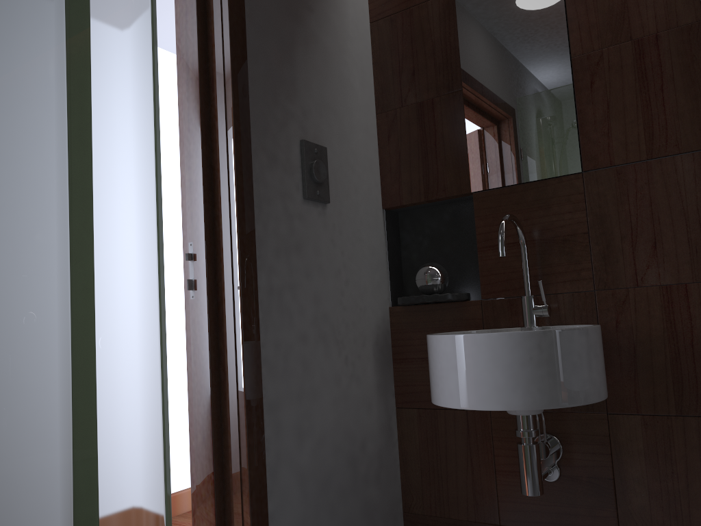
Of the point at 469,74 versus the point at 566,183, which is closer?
the point at 566,183

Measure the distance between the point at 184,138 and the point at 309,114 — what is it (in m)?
0.38

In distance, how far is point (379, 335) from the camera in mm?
1881

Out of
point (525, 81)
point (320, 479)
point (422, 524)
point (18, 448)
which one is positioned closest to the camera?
point (18, 448)

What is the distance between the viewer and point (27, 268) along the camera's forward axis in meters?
0.25

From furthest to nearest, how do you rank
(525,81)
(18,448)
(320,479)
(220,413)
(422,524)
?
(422,524) → (525,81) → (320,479) → (220,413) → (18,448)

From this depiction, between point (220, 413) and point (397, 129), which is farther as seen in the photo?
point (397, 129)

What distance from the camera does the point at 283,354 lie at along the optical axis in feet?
4.93

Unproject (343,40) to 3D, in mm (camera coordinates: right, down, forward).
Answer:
(-20, -693, 1895)

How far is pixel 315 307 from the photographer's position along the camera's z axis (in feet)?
5.34

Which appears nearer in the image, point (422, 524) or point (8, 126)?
point (8, 126)

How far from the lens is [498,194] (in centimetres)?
175

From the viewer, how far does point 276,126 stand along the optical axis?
1.57 m

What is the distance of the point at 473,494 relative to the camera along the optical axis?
1753 mm

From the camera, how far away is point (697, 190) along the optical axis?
1.47 meters

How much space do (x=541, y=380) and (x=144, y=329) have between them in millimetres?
1136

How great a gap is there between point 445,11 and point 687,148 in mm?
829

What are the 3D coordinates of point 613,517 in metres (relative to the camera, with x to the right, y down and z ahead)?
(0.67, 0.65, 1.54)

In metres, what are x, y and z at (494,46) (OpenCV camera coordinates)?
(0.42, -0.64, 1.78)

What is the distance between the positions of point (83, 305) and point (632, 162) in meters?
1.57

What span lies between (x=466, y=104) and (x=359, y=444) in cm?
105

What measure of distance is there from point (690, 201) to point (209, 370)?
4.02ft

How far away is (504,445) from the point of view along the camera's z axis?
5.60 ft
